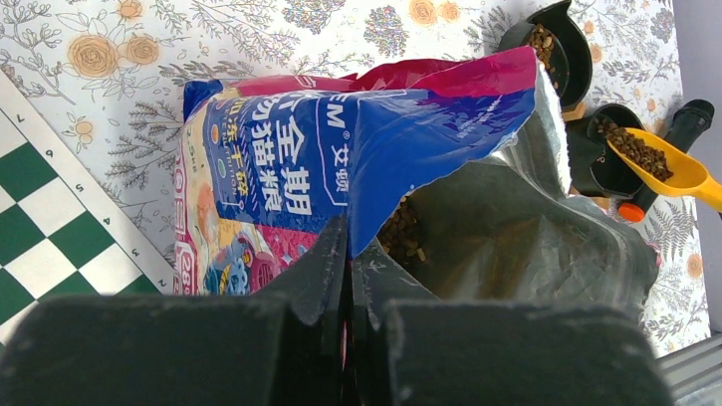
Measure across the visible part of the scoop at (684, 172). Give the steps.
Physical size ≈ 5.9 cm
Opposite edges: (670, 196), (694, 158)
Size in pixels = √((694 − 670)² + (196 − 158)²) = 45 px
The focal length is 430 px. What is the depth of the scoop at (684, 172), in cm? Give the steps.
Distance = focal length × physical size ÷ size in pixels = 430 × 5.9 ÷ 45 = 56.4 cm
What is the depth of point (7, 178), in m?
0.352
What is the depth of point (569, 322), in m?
0.032
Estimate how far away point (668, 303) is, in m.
0.672
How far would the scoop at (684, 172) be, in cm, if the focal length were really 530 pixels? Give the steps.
Distance = focal length × physical size ÷ size in pixels = 530 × 5.9 ÷ 45 = 69.5 cm
